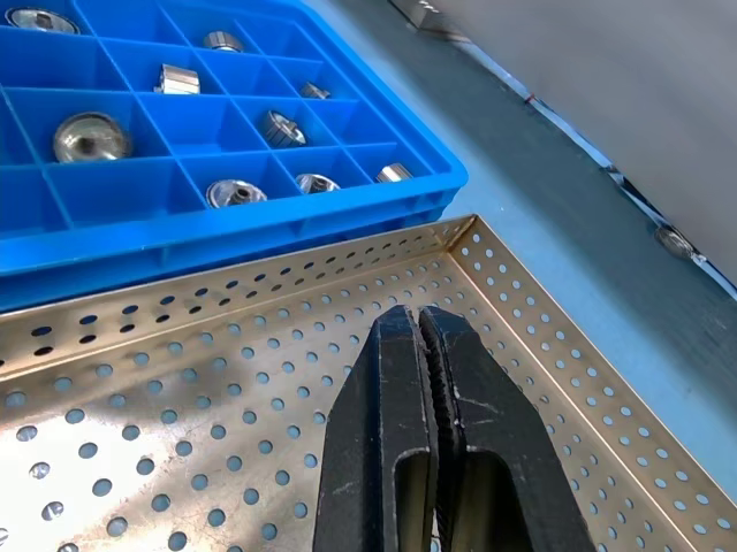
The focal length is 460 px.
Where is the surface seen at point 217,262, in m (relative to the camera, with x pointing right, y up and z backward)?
(-0.065, 0.006, -0.203)

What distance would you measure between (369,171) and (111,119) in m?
0.168

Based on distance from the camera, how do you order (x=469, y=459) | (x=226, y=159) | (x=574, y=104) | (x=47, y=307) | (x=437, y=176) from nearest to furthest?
(x=469, y=459), (x=47, y=307), (x=226, y=159), (x=437, y=176), (x=574, y=104)

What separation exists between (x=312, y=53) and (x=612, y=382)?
1.100 feet

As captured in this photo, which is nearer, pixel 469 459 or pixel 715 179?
pixel 469 459

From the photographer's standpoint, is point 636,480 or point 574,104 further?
point 574,104

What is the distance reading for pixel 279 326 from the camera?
23.8 cm

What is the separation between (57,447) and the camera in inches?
6.44

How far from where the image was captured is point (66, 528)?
0.151 meters

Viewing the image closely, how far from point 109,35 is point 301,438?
0.281 m

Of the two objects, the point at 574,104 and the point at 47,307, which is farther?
the point at 574,104

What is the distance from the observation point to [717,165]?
50.1 cm

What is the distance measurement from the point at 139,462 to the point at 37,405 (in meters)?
0.044

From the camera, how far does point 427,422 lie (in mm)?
65

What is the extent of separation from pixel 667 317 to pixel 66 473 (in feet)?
1.556

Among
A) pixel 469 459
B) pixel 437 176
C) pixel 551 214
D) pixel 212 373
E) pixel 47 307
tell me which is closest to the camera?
pixel 469 459

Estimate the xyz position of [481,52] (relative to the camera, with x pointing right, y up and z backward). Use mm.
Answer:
(186, 347, -689)

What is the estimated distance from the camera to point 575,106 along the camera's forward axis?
60.8cm

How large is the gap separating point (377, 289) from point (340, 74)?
0.623ft

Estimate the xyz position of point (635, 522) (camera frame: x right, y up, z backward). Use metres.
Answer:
(0.152, -0.136, -0.247)

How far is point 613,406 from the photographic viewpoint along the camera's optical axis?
0.287m

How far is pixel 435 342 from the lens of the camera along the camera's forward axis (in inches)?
3.13

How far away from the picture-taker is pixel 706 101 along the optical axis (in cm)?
49.3
